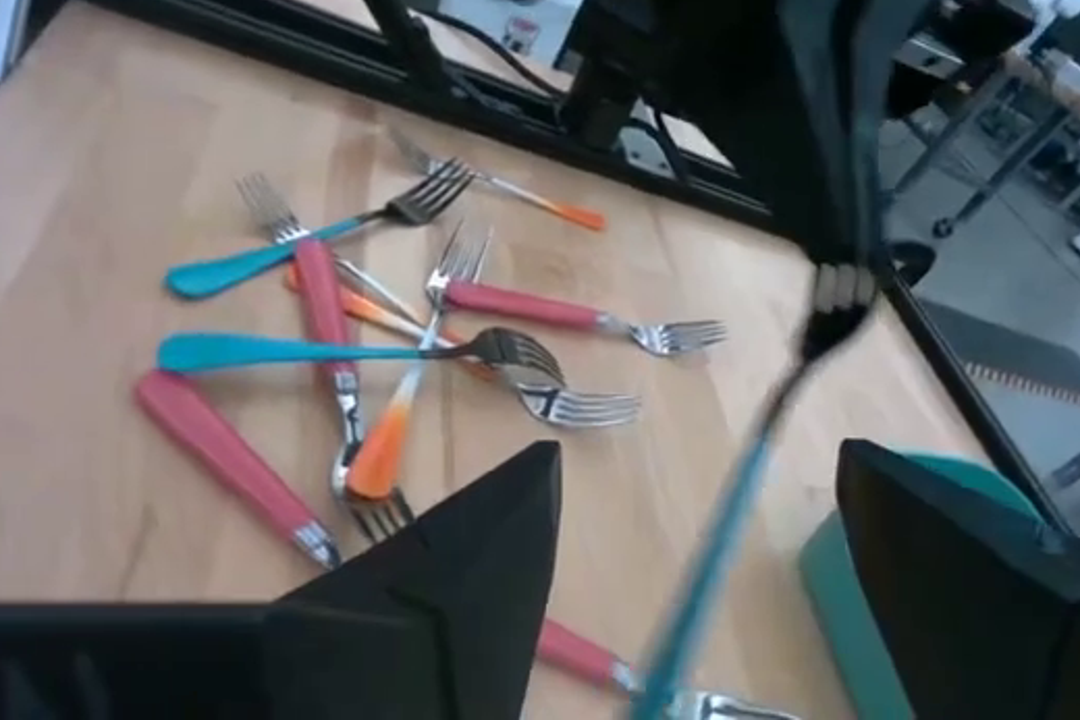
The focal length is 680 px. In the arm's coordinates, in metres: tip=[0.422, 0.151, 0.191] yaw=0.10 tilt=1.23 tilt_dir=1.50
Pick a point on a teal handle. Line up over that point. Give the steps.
Teal handle: pixel (194, 353)
Going straight down, the gripper lands: below the image
Offset right in the image ~ -0.132 m
Offset up in the image ~ 0.136 m
Image right, in the arm's axes = (cos(yaw), sin(yaw)) = (cos(0.10), sin(0.10)) = (0.995, 0.100)
Image up, in the arm's axes = (-sin(yaw), cos(yaw)) = (-0.100, 0.995)
Move = offset right * image right + offset up * image up = -0.132 * (0.995, 0.100) + 0.136 * (-0.100, 0.995) = (-0.145, 0.122) m
Goal = tip + move = (0.422, 0.151) + (-0.145, 0.122) = (0.277, 0.273) m
Distance to move = sqrt((-0.145)**2 + 0.122**2) = 0.189 m
Lined up already (within 0.02 m)? 0.189 >= 0.02, so no
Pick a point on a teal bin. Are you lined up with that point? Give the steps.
Teal bin: pixel (862, 658)
Going straight down, the gripper lands: below the image
Offset right in the image ~ 0.201 m
Offset up in the image ~ 0.075 m
Image right, in the arm's axes = (cos(yaw), sin(yaw)) = (cos(0.10), sin(0.10)) = (0.995, 0.100)
Image up, in the arm's axes = (-sin(yaw), cos(yaw)) = (-0.100, 0.995)
Move = offset right * image right + offset up * image up = 0.201 * (0.995, 0.100) + 0.075 * (-0.100, 0.995) = (0.192, 0.095) m
Goal = tip + move = (0.422, 0.151) + (0.192, 0.095) = (0.614, 0.246) m
Distance to move = sqrt(0.192**2 + 0.095**2) = 0.214 m
Lined up (within 0.02 m)? 0.214 >= 0.02, so no
